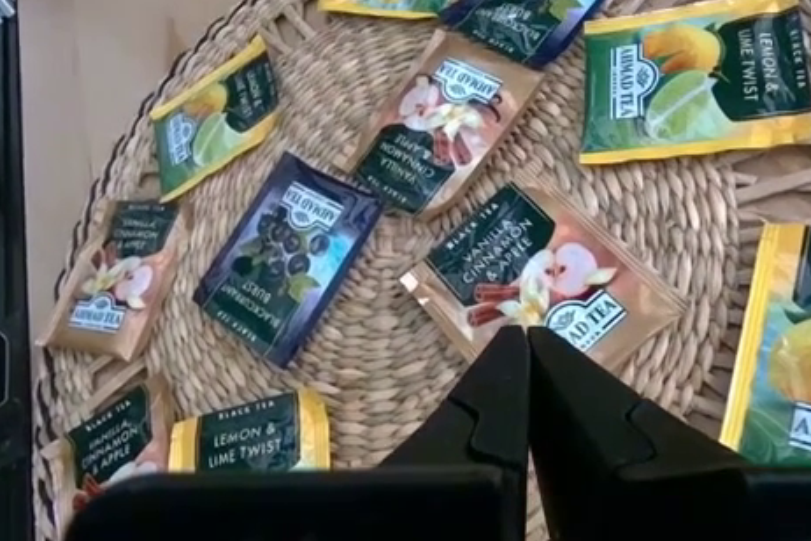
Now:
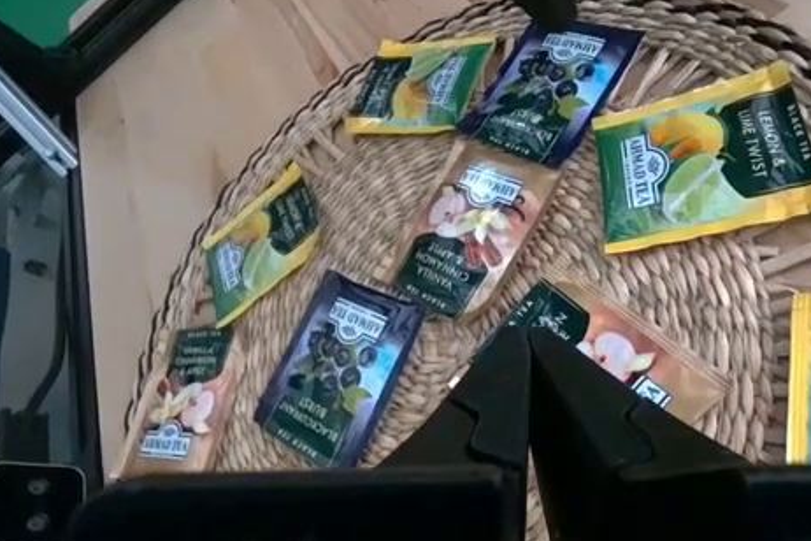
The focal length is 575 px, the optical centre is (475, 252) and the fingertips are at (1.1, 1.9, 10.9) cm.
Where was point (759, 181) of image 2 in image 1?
[748, 105]
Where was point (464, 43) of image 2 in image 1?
out of view
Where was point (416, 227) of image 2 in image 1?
[384, 117]
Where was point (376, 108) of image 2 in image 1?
out of view
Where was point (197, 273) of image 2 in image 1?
[143, 144]
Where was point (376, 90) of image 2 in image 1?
out of view
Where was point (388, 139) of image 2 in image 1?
[364, 21]
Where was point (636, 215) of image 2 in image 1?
[617, 127]
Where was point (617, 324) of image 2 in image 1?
[582, 236]
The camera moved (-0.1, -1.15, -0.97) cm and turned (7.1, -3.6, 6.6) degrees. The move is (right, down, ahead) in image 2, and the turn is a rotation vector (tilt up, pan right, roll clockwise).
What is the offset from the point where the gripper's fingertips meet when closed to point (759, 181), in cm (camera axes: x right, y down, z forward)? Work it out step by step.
Match in image 1: (748, 105)
Lens distortion: small
With the camera's turn undone = (748, 105) rotated by (-7.1, 3.6, -6.6) degrees = (770, 143)
Disparity in y = 143 - 181 = -38 px
Pixels from centre = 143 - 252 = -109 px
Depth = (focal length * move down - pixels from centre * move ahead) / disparity = (575 * (-1.15) - (-109) * (-0.97)) / (-38) = (-661.25 - 105.73) / (-38) = -766.98 / (-38) = 20.2 cm
Right of the camera = (x - centre x) * depth / focal length = (759 - 475) * 20.2 / 575 = 10.0 cm
Down from the camera = (y - centre y) * depth / focal length = (181 - 252) * 20.2 / 575 = -2.5 cm
From the fingertips = (right, down, depth) - fingertips = (10.0, -2.5, 20.2) - (1.1, 1.9, 10.9) = (8.9, -4.4, 9.3) cm
Would closing now pinch that exact spot? no
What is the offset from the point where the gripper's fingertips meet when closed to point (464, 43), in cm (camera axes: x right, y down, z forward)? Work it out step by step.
Match in image 1: out of view, so can't triangulate
Depth by eye: about 29.2 cm
Right of the camera = (x - centre x) * depth / focal length = (464 - 475) * 29.2 / 575 = -0.6 cm
Down from the camera = (y - centre y) * depth / focal length = (43 - 252) * 29.2 / 575 = -10.6 cm
From the fingertips = (right, down, depth) - fingertips = (-0.6, -10.6, 29.2) - (1.1, 1.9, 10.9) = (-1.7, -12.5, 18.3) cm
Would closing now pinch that exact spot? no
